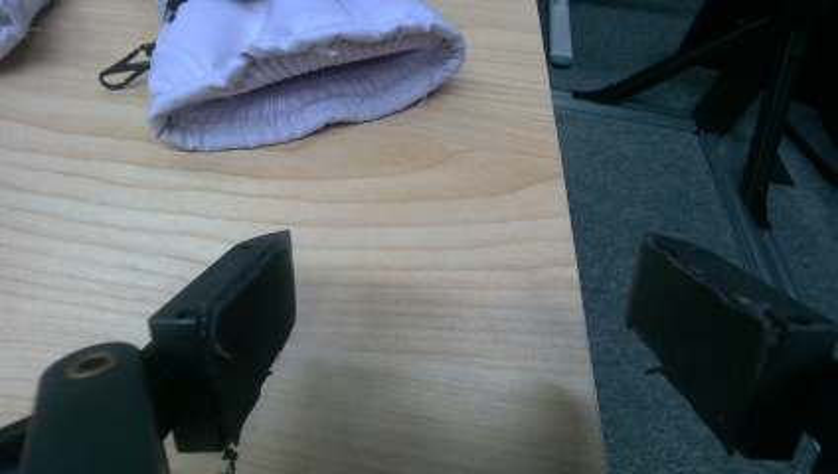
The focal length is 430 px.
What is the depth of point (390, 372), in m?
0.111
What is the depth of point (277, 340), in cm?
8.6
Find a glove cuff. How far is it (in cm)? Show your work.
Location: (297, 68)
Endpoints: (149, 76), (451, 76)
Apparent size = 451 - 149 = 302 px
Physical size ≈ 10.9 cm
Distance from the camera = focal length * physical size / apparent size = 430 * 10.9 / 302 = 15.5 cm
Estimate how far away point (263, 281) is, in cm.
8.0
